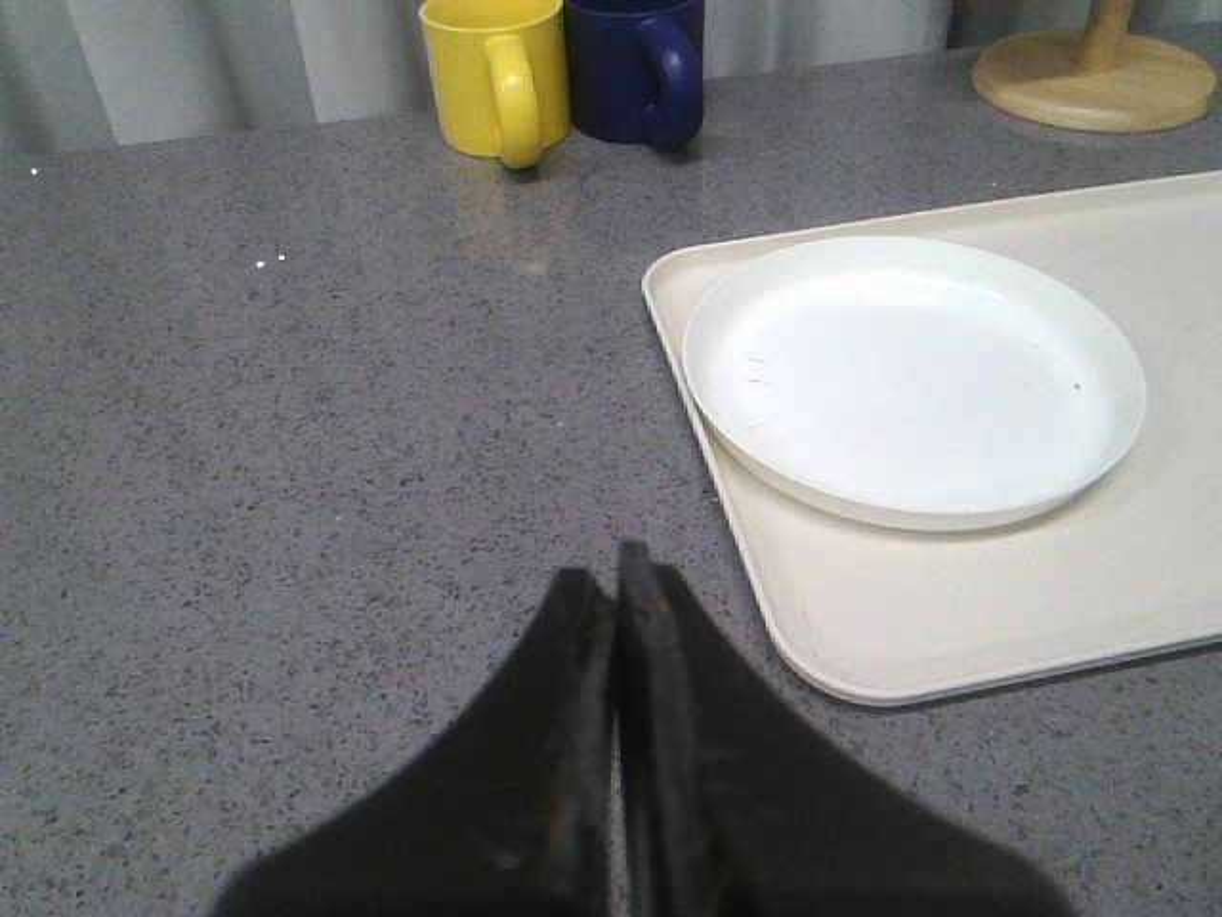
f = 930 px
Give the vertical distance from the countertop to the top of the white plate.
1.7 centimeters.
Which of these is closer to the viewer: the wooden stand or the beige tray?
The beige tray.
